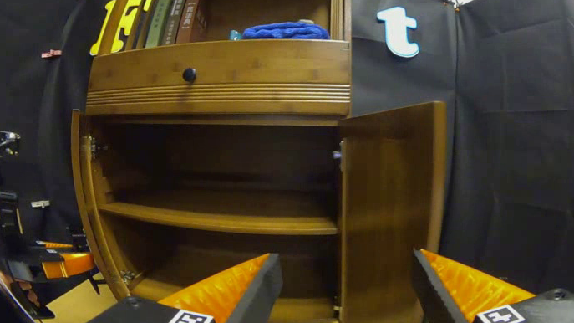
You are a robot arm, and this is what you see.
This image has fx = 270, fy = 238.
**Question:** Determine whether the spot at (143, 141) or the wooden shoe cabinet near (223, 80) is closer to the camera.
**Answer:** wooden shoe cabinet near (223, 80)

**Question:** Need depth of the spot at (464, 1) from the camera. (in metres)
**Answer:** 1.053

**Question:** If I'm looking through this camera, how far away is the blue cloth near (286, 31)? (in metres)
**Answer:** 0.524

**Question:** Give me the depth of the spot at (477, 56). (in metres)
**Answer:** 0.917

